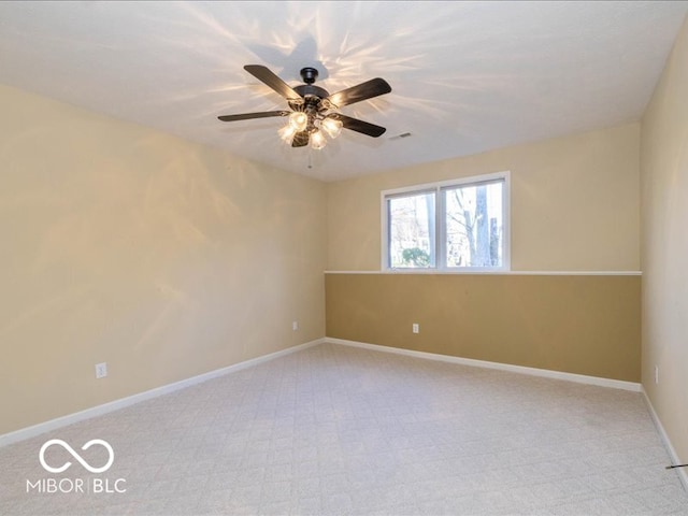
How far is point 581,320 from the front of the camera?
3.46 metres

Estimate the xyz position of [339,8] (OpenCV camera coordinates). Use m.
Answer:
(-0.02, -1.23, 1.74)

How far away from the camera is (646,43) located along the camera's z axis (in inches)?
79.4

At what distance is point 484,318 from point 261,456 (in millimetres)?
2813

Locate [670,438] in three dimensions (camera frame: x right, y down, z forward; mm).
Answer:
(2008, 1108, 2172)

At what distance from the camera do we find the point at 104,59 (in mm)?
2160

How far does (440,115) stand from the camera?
3006 millimetres

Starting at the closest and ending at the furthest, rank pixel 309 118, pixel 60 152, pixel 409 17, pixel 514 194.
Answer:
pixel 409 17 → pixel 309 118 → pixel 60 152 → pixel 514 194

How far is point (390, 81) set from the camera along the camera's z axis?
2432 millimetres

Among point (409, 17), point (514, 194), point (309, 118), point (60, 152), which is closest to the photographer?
point (409, 17)

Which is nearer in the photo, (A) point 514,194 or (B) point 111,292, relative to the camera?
(B) point 111,292

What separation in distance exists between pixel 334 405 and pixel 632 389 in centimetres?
270

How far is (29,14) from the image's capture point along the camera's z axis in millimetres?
1761

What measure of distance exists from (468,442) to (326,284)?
327 cm

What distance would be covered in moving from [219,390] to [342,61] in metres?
2.98

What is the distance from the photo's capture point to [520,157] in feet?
12.4

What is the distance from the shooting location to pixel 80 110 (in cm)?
280

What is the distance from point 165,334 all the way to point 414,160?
3347 mm

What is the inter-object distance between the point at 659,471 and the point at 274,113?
300 cm

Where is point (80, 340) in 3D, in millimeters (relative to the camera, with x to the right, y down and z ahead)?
(-2071, 645, 2770)

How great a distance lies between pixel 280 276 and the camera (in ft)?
15.1

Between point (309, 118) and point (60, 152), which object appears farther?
point (60, 152)
